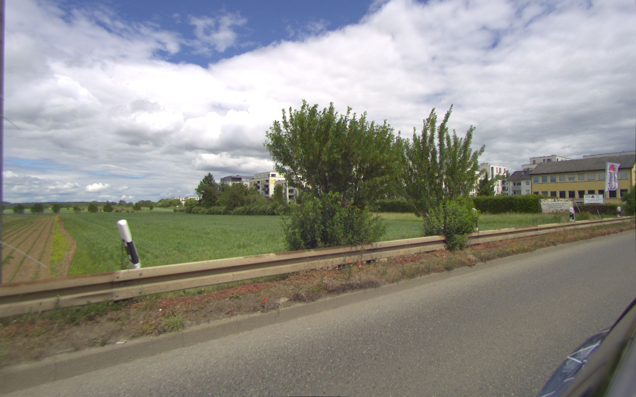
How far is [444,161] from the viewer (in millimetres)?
8451

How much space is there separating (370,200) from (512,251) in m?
4.08

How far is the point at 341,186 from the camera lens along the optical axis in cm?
600

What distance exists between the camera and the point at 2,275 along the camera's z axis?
14549 millimetres

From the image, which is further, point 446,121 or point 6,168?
point 446,121

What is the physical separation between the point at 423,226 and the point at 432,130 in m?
2.18

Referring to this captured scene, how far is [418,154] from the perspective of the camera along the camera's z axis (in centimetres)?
807

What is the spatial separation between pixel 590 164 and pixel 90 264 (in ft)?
270

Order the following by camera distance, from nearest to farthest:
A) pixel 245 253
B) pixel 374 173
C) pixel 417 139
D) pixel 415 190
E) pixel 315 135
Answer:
pixel 315 135
pixel 374 173
pixel 415 190
pixel 417 139
pixel 245 253

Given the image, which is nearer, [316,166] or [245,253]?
[316,166]

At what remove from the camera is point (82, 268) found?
604 inches

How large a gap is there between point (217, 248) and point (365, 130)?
13.6 m

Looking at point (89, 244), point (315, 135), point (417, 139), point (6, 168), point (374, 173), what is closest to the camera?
point (6, 168)

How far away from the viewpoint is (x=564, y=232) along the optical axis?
11469 mm

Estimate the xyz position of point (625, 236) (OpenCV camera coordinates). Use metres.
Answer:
(12.99, 1.65, 13.68)

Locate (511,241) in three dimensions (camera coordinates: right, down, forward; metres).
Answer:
(5.47, 1.24, 9.07)

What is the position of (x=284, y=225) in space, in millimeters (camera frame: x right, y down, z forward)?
(-503, 506, 5624)

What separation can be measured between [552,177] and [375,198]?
257ft

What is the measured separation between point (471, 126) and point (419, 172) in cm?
174

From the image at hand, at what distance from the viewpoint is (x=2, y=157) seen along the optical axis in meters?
3.11

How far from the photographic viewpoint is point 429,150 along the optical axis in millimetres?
9253

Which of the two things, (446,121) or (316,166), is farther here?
(446,121)

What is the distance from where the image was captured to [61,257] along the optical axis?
1804 centimetres
